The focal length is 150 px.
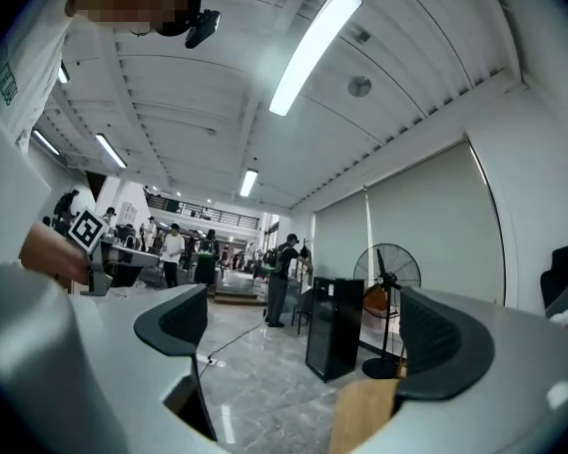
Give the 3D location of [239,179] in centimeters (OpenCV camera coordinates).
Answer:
(-94.5, -98.4, 298.9)

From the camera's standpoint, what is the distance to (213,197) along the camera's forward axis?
13.187 ft

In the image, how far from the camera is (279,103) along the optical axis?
1.098 m

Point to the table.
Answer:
(360, 418)

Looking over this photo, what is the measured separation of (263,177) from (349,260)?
2.398 m

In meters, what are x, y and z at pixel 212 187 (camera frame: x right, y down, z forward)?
(-1.937, -1.041, 3.775)

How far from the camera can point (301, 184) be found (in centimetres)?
320.8

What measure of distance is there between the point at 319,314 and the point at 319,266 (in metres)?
1.972

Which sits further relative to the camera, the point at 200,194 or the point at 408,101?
the point at 200,194

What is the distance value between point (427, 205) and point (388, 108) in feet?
4.098

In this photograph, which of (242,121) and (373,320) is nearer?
(373,320)

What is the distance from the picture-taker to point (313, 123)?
1.632 meters

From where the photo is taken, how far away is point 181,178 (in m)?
3.396

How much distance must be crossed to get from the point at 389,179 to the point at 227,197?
393.8cm

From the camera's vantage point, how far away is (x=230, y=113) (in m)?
1.583

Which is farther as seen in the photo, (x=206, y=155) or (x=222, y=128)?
(x=206, y=155)

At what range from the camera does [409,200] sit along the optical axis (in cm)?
158.1

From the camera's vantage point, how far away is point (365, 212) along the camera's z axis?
2318 millimetres
